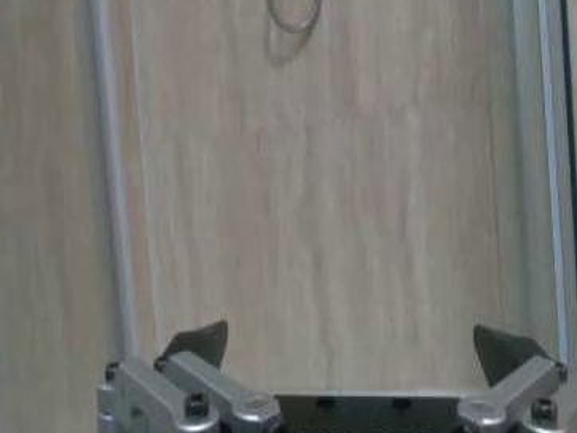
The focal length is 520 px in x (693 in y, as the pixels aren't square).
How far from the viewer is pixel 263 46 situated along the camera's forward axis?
1.09m

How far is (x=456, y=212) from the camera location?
1003mm

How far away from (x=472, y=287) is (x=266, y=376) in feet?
1.45

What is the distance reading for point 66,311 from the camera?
0.93 m

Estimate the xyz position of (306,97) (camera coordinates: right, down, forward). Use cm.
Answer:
(3.9, -18.5, 106.9)

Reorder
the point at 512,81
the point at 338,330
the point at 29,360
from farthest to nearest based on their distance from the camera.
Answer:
the point at 338,330 → the point at 512,81 → the point at 29,360

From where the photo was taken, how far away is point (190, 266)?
3.747 ft

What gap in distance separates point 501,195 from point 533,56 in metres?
0.38

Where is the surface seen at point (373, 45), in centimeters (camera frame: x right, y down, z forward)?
(17.4, -26.1, 103.3)

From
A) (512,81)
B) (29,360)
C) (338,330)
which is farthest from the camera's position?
(338,330)

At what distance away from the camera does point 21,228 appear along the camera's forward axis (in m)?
0.85

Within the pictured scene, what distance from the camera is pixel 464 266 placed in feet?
3.29

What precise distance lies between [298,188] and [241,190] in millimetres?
124

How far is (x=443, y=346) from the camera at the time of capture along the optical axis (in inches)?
40.14

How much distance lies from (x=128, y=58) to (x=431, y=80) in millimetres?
645

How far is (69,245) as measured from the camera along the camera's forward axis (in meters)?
0.94

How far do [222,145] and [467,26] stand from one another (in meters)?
0.54

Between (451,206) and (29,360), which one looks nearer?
(29,360)

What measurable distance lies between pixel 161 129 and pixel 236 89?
0.591ft

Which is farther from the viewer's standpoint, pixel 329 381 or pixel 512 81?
pixel 329 381

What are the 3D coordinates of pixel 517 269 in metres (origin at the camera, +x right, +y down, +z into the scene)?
(0.442, 0.078, 0.982)

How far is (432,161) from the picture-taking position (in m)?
1.01

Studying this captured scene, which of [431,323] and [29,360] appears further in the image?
[431,323]
